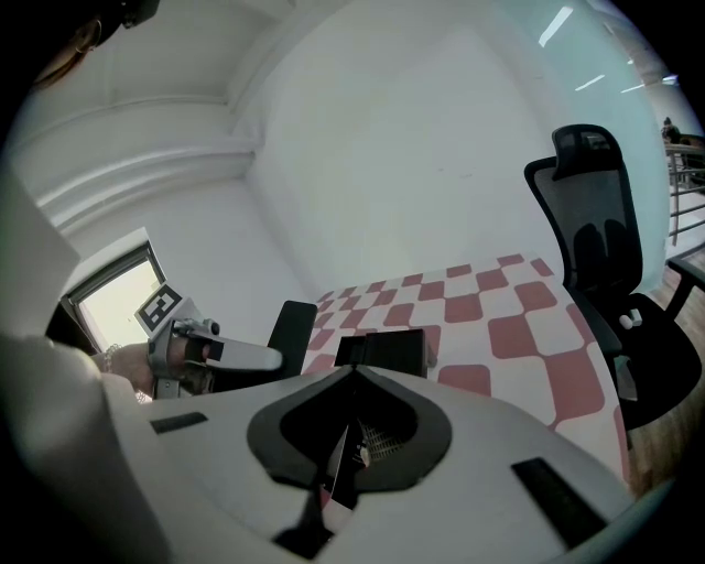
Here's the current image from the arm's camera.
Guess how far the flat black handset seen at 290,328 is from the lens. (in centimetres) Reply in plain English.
In this image, the depth of the flat black handset seen at 290,328 is roughly 18.5 cm.
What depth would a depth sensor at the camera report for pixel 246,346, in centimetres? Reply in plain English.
In camera coordinates, pixel 246,346 has a depth of 14.5 cm.
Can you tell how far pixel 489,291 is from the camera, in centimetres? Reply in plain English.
Looking through the camera, pixel 489,291 is about 28.7 cm away.
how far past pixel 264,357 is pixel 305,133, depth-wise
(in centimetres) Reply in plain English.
The depth gap between pixel 264,357 and the farther pixel 305,133 is 76.5 cm.
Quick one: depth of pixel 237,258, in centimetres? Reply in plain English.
By my estimate, pixel 237,258 is 125.0 cm from the camera.
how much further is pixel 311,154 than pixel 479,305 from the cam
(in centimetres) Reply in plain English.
The front-to-back separation from pixel 479,305 back to pixel 311,154 is 71.0 cm.
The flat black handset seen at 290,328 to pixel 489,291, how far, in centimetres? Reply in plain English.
In the real scene, the flat black handset seen at 290,328 and pixel 489,291 are separated by 36.9 cm, point to point.
